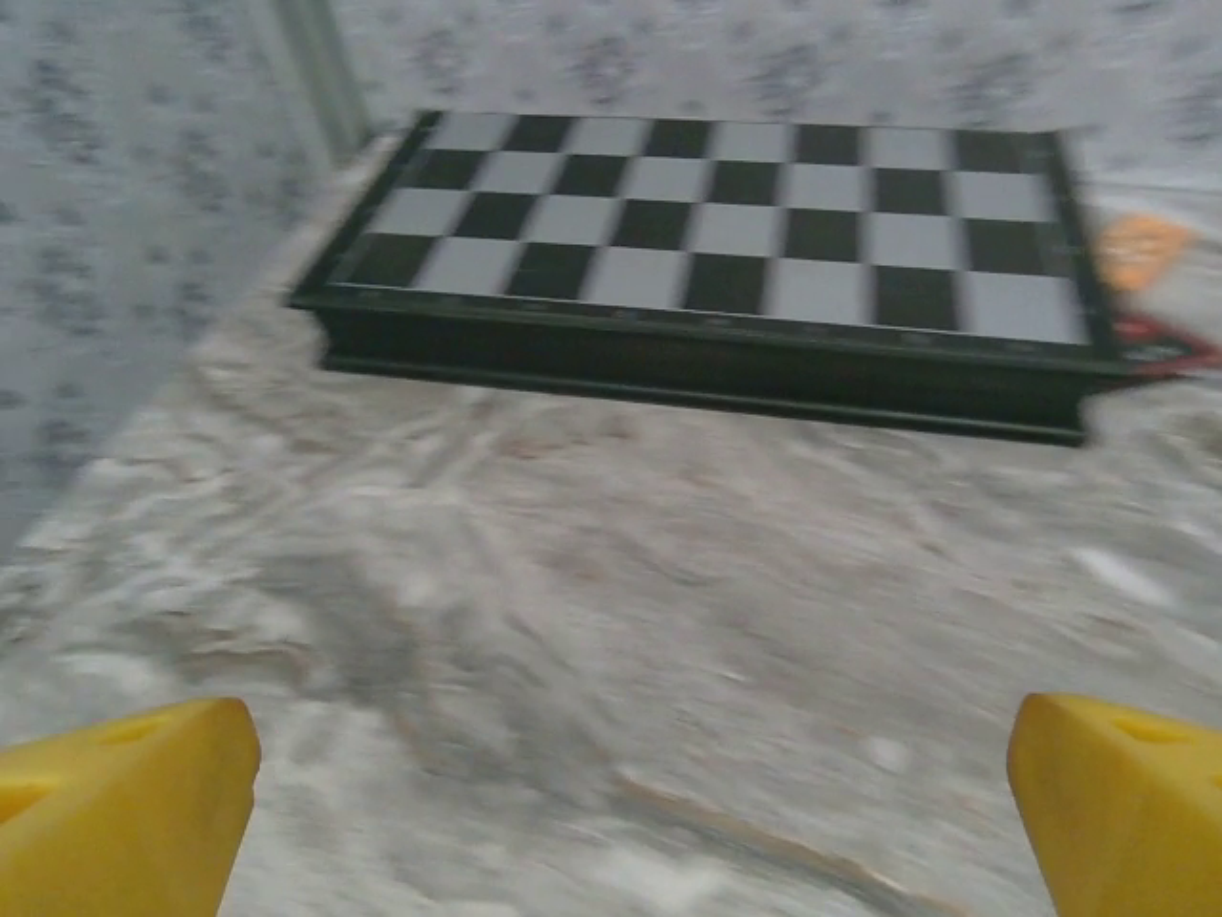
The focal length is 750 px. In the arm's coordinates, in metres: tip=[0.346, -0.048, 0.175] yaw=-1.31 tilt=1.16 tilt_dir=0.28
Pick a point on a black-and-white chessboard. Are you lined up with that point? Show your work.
Black-and-white chessboard: at (726, 230)
Spot straight below the gripper: below the image
Gap right in the image ~ 0.043 m
Gap up in the image ~ 0.279 m
Image right, in the arm's axes = (cos(yaw), sin(yaw)) = (cos(-1.31), sin(-1.31)) = (0.258, -0.966)
Image up, in the arm's axes = (-sin(yaw), cos(yaw)) = (0.966, 0.258)
Move = gap right * image right + gap up * image up = 0.043 * (0.258, -0.966) + 0.279 * (0.966, 0.258) = (0.281, 0.030) m
New position = tip + move = (0.346, -0.048) + (0.281, 0.030) = (0.627, -0.018) m
Distance to move = sqrt(0.281**2 + 0.030**2) = 0.283 m
Lined up (within 0.02 m)? 0.283 >= 0.02, so no
